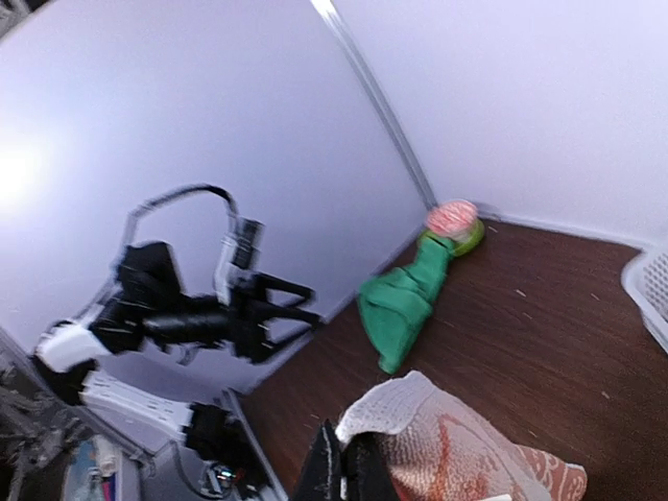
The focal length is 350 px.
[request] Not the pixel distance, the real one: how far is point column 617, row 44 from point column 96, row 50? (in centimeters)
[reply] 88 cm.
[request] If you measured straight from point column 467, row 38 to point column 590, row 31 with a ruler, what would you get? (in centimeters)
[reply] 23 cm.
[request] Please tell me the depth of point column 544, row 293 as seen from the camera. (in centimeters)
[reply] 54 cm.
[request] Point column 293, row 210 or point column 467, row 38, which one's closer?
[reply] Point column 467, row 38.
[request] Camera distance of point column 590, row 31? (in centimeters)
[reply] 35 cm.
[request] Depth of point column 96, row 50 from the viewer? (in centimeters)
[reply] 50 cm.
[request] Is point column 518, row 198 nearer than 43 cm to the camera or not? (yes/no)
[reply] No.
